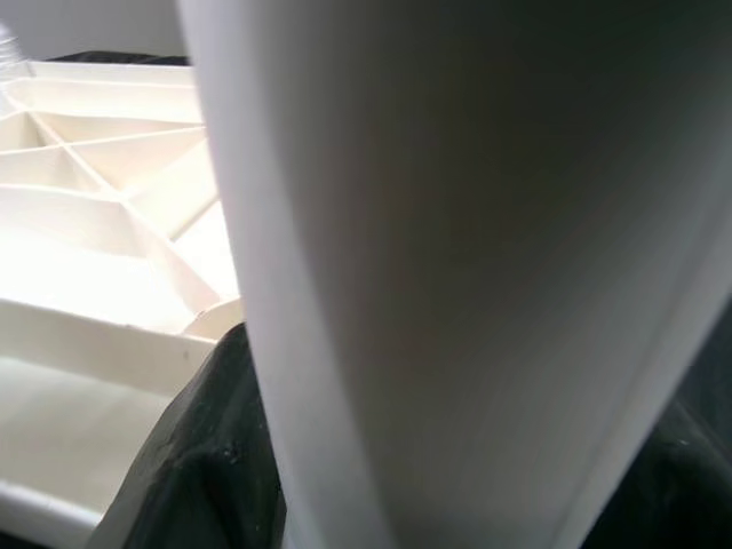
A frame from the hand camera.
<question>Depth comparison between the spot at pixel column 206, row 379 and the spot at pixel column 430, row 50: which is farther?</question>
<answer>The spot at pixel column 206, row 379</answer>
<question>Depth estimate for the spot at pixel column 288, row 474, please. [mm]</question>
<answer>66 mm</answer>
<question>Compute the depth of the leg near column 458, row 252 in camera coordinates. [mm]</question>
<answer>49 mm</answer>
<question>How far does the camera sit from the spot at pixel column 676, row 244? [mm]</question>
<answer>52 mm</answer>
